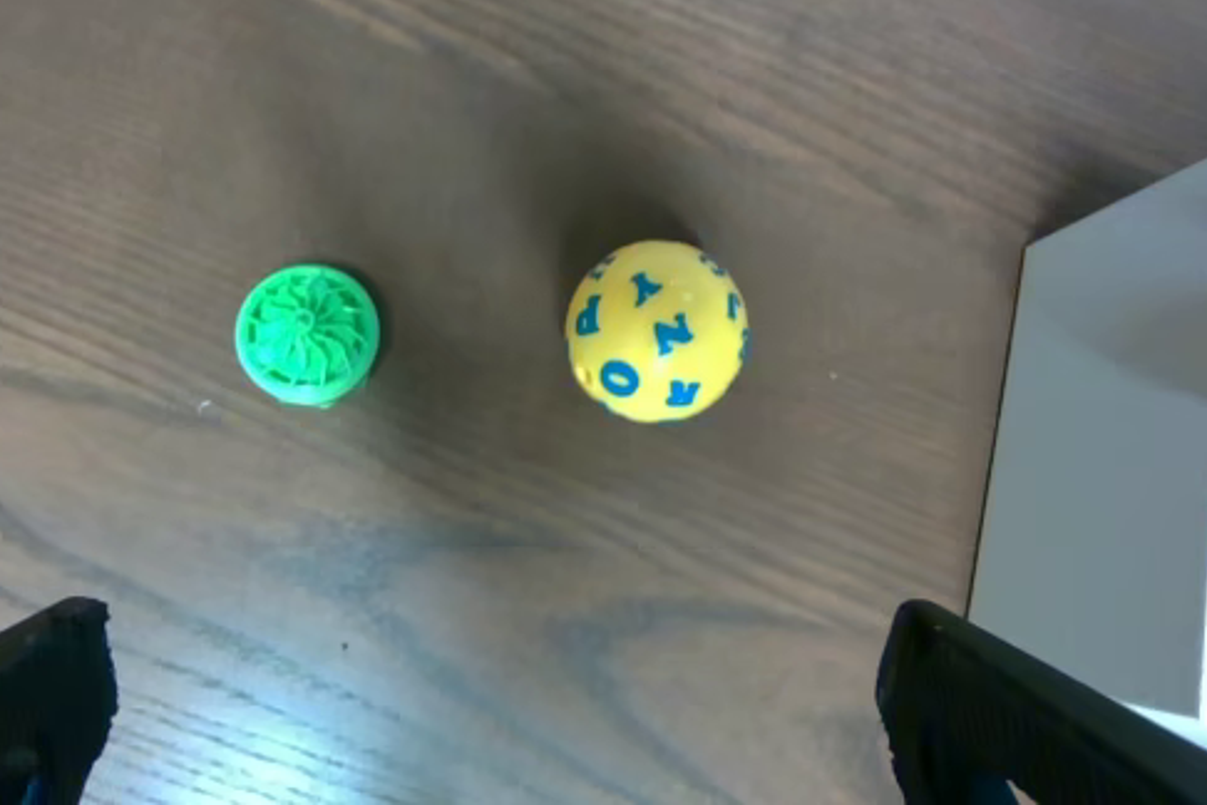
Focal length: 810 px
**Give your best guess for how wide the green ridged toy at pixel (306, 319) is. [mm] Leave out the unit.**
51

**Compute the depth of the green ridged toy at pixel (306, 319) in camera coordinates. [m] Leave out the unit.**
0.292

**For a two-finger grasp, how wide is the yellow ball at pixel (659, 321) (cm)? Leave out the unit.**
6.2

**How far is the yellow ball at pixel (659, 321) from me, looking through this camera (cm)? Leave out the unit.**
26.5

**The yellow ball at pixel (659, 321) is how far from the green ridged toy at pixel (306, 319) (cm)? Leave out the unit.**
12.5

